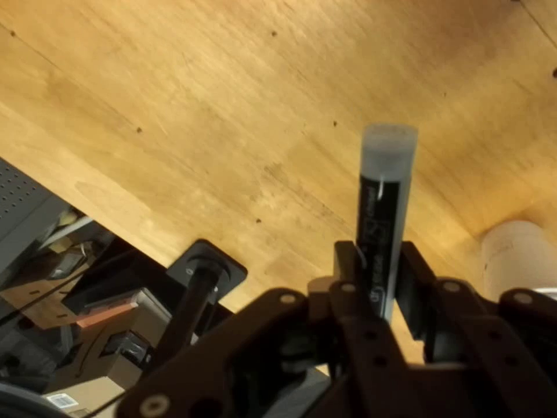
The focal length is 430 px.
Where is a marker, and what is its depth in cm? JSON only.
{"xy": [388, 140], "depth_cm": 13.6}
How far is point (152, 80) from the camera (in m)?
0.39
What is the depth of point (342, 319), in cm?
10.5
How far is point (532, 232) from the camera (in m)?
0.39
